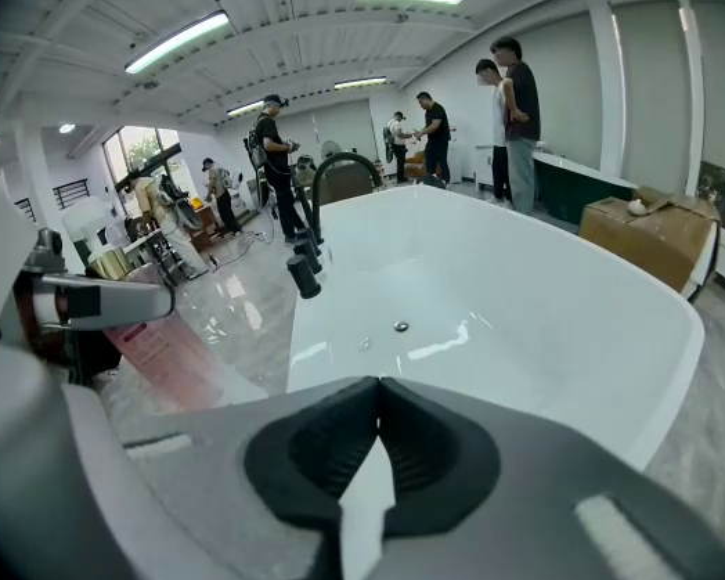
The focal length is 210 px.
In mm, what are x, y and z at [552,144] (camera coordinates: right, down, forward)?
(2675, -2031, 1863)

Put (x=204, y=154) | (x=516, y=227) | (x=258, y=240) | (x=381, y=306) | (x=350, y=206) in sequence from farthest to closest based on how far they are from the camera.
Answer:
(x=204, y=154), (x=258, y=240), (x=350, y=206), (x=381, y=306), (x=516, y=227)

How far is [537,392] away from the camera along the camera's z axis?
543mm

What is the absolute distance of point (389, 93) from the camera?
163.32 inches

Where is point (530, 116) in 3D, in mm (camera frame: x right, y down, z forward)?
(1362, -1407, 1067)

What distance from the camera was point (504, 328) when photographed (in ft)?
2.471

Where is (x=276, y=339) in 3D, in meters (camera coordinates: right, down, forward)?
(-0.538, 0.313, 1.254)

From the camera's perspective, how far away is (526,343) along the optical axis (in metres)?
0.642

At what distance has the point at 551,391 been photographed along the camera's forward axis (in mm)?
512

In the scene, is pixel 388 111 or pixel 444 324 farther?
pixel 388 111

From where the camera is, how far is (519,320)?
66.7 cm

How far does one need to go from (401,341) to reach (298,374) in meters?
0.671

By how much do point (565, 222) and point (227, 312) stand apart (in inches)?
139.51

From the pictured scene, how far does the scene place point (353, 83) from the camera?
350.0 centimetres

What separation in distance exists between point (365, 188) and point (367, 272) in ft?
4.466

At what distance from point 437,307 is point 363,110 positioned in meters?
5.878

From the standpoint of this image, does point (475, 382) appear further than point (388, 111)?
No

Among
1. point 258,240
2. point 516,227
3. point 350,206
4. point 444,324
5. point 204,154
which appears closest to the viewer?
point 516,227

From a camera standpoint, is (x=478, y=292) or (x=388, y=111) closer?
(x=478, y=292)

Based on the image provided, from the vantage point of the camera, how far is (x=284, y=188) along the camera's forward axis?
2.200 meters

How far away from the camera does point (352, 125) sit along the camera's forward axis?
4593mm

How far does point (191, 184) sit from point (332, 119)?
4.056 meters

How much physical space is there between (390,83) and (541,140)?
4.277 m
